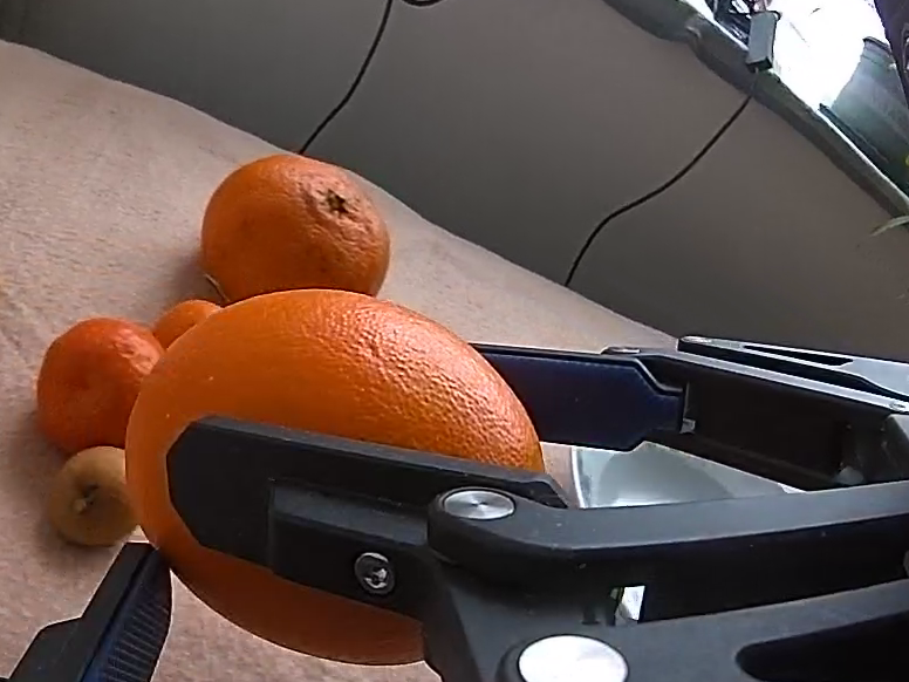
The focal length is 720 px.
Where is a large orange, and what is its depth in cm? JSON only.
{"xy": [291, 220], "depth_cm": 25.0}
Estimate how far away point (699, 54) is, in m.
0.462
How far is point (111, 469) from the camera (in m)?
0.175
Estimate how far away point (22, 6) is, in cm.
45.7
